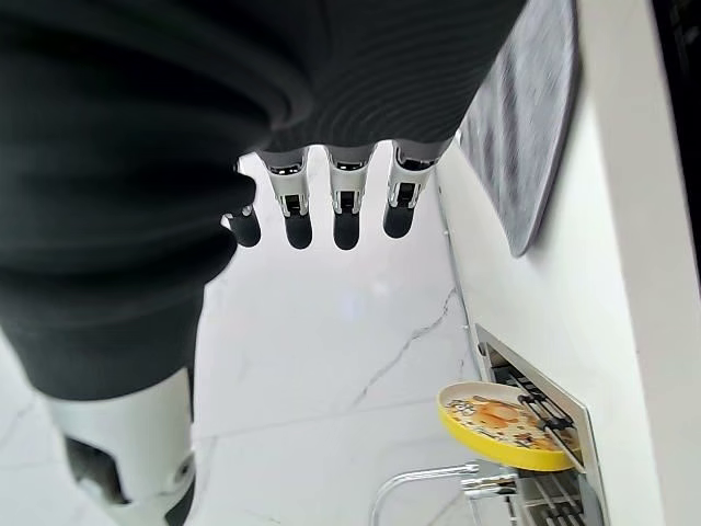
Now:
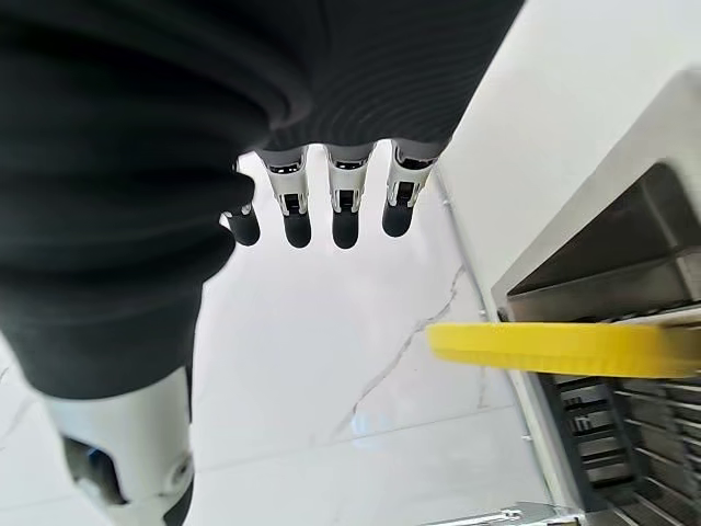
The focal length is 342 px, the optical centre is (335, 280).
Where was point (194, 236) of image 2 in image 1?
on the gripper
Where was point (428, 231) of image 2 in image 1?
[430, 252]
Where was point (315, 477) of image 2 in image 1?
[332, 439]
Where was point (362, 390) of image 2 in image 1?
[368, 379]
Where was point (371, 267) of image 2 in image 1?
[379, 281]
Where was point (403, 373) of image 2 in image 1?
[402, 367]
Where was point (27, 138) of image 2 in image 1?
on the gripper
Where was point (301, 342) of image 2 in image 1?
[319, 341]
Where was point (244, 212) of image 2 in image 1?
on the gripper
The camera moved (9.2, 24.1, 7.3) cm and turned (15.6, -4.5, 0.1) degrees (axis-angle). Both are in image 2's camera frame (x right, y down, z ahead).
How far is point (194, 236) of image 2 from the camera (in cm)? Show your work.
Match in image 1: it moves with the camera, so can't triangulate
Estimated depth ~ 6.2 cm
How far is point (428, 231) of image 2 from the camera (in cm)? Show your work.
Match in image 1: (430, 252)
Lens distortion: small
Corrected for the turn = (430, 252) rotated by (-15.6, 4.5, -0.1) degrees = (462, 346)
Disparity in y = 346 - 231 = 115 px
Pixels from centre = 346 - 280 = 66 px
Depth = (focal length * move down - pixels from centre * move ahead) / disparity = (342 * 24.1 - 66 * 7.3) / 115 = (8242.2 - 481.8) / 115 = 7760.4 / 115 = 67.5 cm
